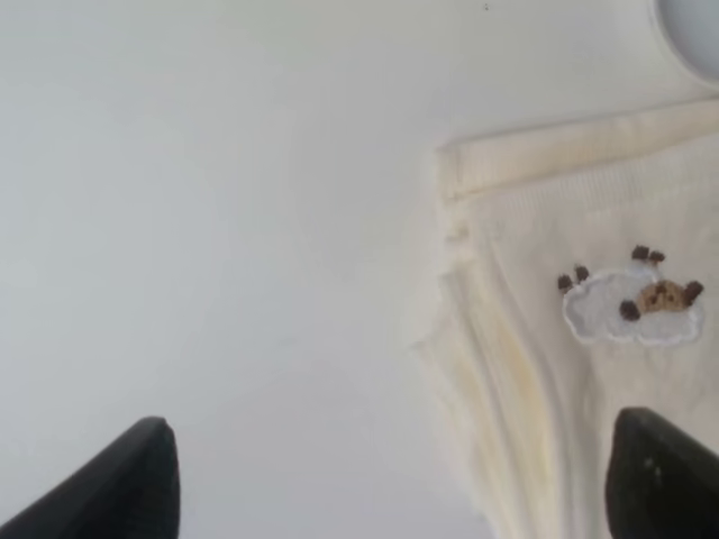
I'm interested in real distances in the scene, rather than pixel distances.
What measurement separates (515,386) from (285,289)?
0.299 feet

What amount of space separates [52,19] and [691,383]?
25.4cm

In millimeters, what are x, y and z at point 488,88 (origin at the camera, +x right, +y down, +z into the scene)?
(43, -60, 230)

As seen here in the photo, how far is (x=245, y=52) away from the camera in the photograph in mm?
229

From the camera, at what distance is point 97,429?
259 millimetres

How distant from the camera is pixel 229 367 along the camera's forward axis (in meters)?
0.254

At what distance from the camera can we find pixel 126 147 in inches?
9.30

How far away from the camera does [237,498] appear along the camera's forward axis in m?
0.264

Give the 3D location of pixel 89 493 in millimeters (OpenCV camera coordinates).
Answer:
(-33, 27, 83)

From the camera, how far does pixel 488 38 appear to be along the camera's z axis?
226 millimetres

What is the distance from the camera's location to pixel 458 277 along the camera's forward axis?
0.801 ft

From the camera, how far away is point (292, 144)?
235 mm

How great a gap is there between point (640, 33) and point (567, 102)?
31 millimetres

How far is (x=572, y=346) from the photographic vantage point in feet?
0.811

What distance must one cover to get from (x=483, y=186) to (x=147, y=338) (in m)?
0.133

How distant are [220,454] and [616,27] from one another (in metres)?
0.205

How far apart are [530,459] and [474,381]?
1.47 inches

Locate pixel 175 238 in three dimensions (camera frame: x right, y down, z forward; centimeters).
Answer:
(-6.5, -1.0, 24.3)
